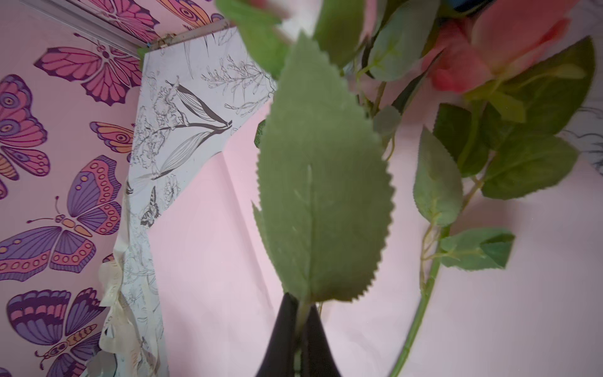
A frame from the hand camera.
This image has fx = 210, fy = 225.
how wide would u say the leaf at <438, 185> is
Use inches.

1.2in

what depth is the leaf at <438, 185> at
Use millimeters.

136mm

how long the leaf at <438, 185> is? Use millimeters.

49mm

